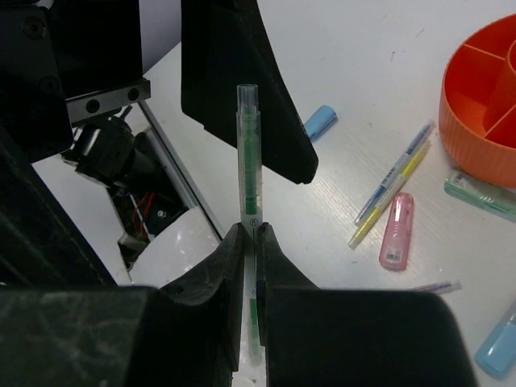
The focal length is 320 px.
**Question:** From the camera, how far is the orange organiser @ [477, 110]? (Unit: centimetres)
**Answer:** 33.1

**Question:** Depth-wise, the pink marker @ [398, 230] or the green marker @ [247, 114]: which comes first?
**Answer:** green marker

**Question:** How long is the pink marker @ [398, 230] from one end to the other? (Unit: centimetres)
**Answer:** 8.5

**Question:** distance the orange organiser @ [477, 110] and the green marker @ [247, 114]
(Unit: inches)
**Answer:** 12.5

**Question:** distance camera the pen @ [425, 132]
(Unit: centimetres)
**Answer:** 37.0

